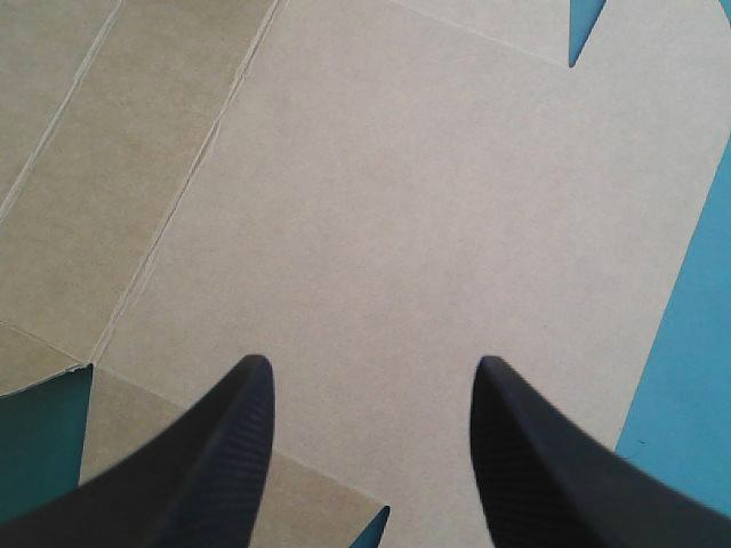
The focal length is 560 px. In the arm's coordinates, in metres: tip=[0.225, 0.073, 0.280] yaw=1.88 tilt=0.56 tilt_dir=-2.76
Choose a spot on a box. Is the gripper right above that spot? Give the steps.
Box: pixel (400, 194)
Going straight down, the gripper lands at: (379, 372)
Offset right in the picture ≈ 0.012 m
Offset up in the picture ≈ 0.105 m
Picture right, in the arm's axes = (cos(yaw), sin(yaw)) = (cos(1.88), sin(1.88)) = (-0.304, 0.953)
Picture up, in the arm's axes = (-sin(yaw), cos(yaw)) = (-0.953, -0.304)
Move = offset right × picture right + offset up × picture up = 0.012 × (-0.304, 0.953) + 0.105 × (-0.953, -0.304) = (-0.104, -0.020) m
New position = tip + move = (0.225, 0.073) + (-0.104, -0.020) = (0.121, 0.053) m
Distance to move = √((-0.104)² + (-0.020)²) = 0.106 m
Lined up (within 0.02 m)? 0.106 ≥ 0.02, so no
